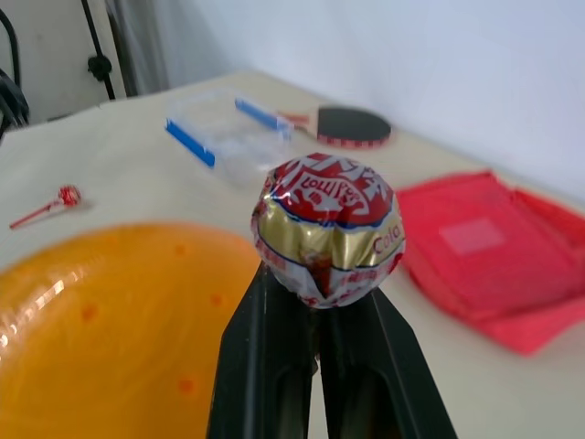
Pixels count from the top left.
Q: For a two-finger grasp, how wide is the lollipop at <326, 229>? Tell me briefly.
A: To fit around the lollipop at <326, 229>, the fingers should spread 1.1 inches.
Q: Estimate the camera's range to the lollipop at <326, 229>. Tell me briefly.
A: The lollipop at <326, 229> has a depth from the camera of 2.3 inches.
